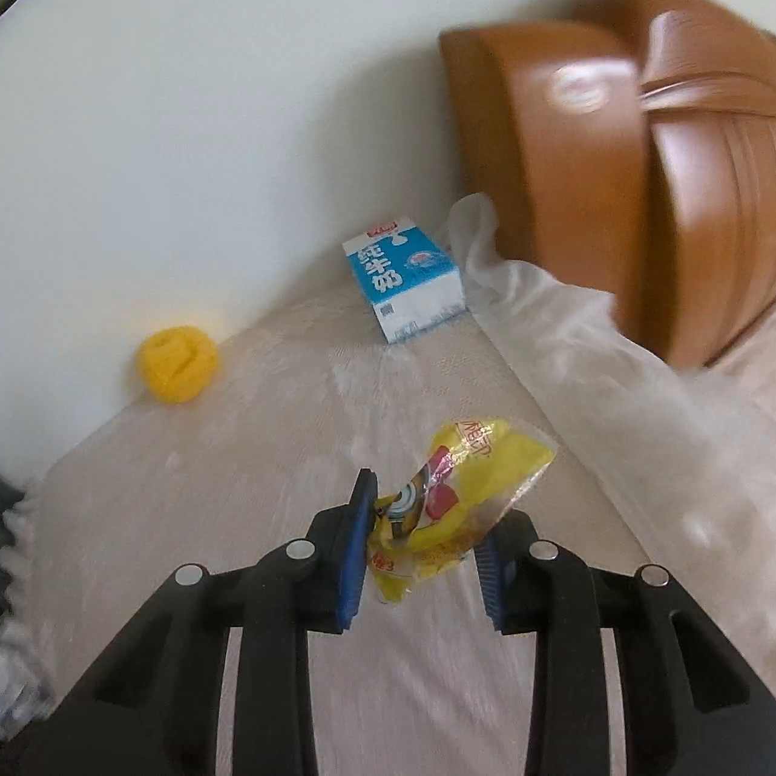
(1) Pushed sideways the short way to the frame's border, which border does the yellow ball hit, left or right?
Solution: Left.
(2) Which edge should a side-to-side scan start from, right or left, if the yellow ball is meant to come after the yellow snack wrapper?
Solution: Right.
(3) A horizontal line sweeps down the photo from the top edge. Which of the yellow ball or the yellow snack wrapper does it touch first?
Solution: The yellow ball.
